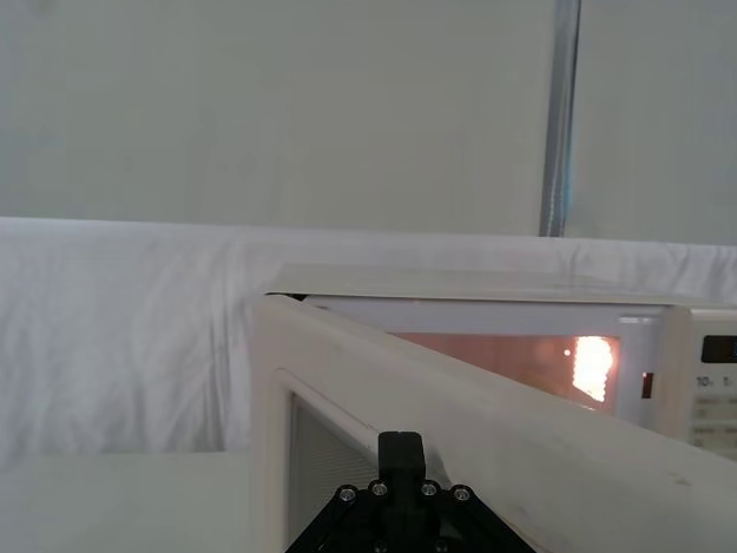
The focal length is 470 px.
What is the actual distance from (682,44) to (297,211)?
868 millimetres

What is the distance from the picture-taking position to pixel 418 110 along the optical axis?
36.74 inches

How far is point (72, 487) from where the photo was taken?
0.53 m

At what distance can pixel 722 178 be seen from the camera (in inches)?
39.16

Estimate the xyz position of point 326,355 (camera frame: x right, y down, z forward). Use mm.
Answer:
(-22, 41, 245)

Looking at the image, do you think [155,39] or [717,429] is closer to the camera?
[717,429]

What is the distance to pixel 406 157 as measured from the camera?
93.8cm

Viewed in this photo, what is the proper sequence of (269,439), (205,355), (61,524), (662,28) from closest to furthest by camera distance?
(269,439)
(61,524)
(205,355)
(662,28)

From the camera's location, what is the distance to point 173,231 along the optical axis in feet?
2.15

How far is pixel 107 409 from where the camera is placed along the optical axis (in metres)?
0.66

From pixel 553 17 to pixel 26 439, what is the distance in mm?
1179

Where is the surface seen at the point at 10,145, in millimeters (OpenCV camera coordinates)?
(-655, -240, 852)

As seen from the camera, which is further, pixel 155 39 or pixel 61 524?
pixel 155 39

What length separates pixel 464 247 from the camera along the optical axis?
70.4 cm

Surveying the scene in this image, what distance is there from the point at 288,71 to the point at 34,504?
78.6 cm

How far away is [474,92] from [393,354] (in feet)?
2.84

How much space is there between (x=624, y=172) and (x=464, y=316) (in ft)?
2.71

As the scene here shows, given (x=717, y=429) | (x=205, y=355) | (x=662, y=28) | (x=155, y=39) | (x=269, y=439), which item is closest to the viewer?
(x=269, y=439)

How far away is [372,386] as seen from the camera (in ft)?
0.69

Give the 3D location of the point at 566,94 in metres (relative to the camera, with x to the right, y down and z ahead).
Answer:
(0.409, -0.376, 0.959)

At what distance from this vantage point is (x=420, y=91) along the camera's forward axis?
93.1 centimetres

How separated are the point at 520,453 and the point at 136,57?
97.0cm
